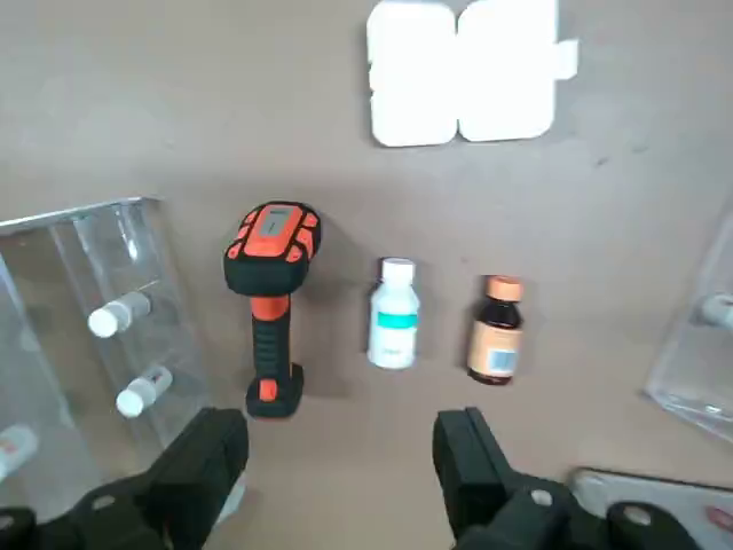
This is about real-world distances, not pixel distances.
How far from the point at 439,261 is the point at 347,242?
0.092m

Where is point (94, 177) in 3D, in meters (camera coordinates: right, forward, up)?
(-0.272, 0.434, 0.101)

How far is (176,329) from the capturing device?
1.549 feet

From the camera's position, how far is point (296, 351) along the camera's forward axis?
1.540ft

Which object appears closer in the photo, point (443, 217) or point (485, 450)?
point (485, 450)

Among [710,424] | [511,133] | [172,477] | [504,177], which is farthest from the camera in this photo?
[710,424]

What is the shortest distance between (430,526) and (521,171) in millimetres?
409

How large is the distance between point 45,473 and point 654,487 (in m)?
0.618

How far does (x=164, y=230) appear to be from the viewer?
0.444m

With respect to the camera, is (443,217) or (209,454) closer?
(209,454)

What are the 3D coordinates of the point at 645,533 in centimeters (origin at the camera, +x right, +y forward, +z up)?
(5.0, 8.0, -4.6)

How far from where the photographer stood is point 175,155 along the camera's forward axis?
42.3cm

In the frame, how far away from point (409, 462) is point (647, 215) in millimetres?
351

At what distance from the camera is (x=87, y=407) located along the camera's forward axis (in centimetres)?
50.3

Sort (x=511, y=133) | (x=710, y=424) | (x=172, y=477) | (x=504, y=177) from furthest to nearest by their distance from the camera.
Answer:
1. (x=710, y=424)
2. (x=504, y=177)
3. (x=511, y=133)
4. (x=172, y=477)

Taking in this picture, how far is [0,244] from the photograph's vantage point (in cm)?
45.7

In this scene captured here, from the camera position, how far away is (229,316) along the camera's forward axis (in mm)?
464

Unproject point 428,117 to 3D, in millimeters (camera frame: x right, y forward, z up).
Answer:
(51, 381, 140)

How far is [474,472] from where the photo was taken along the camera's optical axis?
10.3 centimetres

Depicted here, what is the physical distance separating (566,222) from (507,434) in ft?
0.764

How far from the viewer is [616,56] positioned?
1.233 ft

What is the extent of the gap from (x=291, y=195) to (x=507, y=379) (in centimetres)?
27.1

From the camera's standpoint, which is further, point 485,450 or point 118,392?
point 118,392
